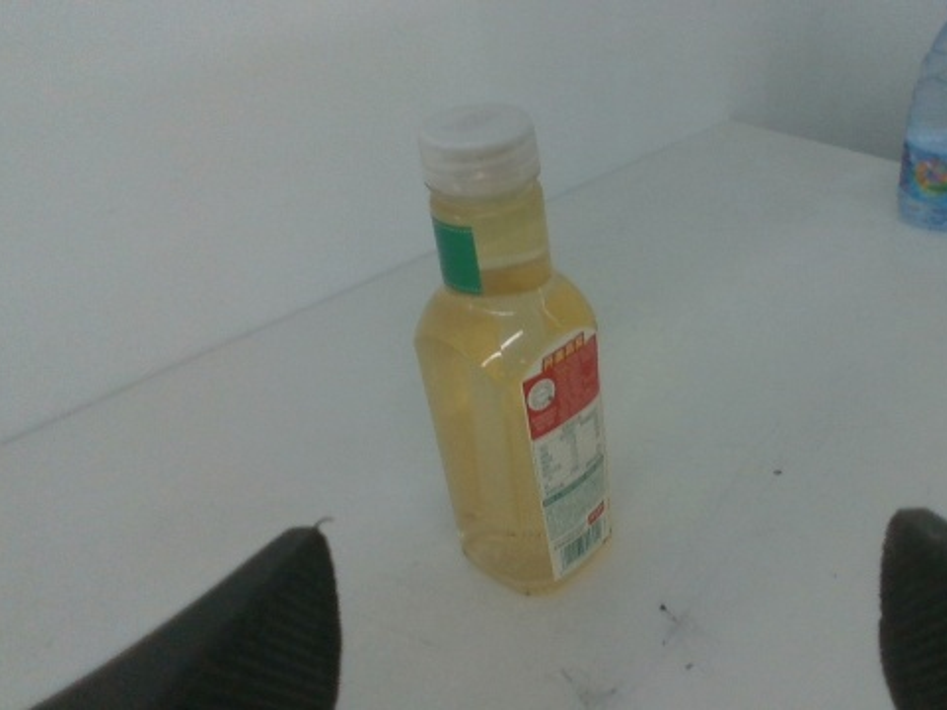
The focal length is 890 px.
Work out how far left or right the bottle located at column 508, row 326 is from the claw. In cm, please.
About 2.9 cm left, I think.

40 cm forward along the gripper axis — would that still leave it short of the bottle located at column 508, row 326?
no

